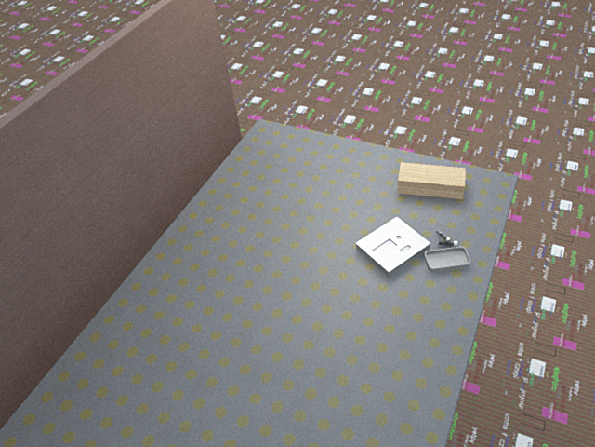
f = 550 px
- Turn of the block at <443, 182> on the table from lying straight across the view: 13 degrees
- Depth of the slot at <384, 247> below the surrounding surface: 0.5 centimetres
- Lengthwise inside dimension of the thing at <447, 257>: 7.4 centimetres
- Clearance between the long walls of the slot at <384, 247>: 2.3 centimetres
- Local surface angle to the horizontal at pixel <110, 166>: 90 degrees
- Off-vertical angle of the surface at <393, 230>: 89 degrees
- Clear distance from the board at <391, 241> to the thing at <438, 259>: 0.6 centimetres
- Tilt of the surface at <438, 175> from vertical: 90 degrees
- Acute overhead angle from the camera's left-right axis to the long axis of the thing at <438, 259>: 5 degrees
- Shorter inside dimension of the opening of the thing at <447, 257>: 4.1 centimetres
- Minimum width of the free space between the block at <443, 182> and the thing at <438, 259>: 14.0 centimetres
